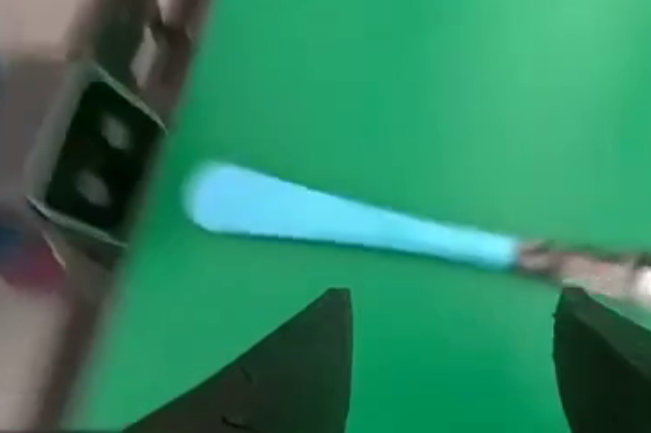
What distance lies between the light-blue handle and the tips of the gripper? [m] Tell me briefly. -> Estimated at 0.099 m.
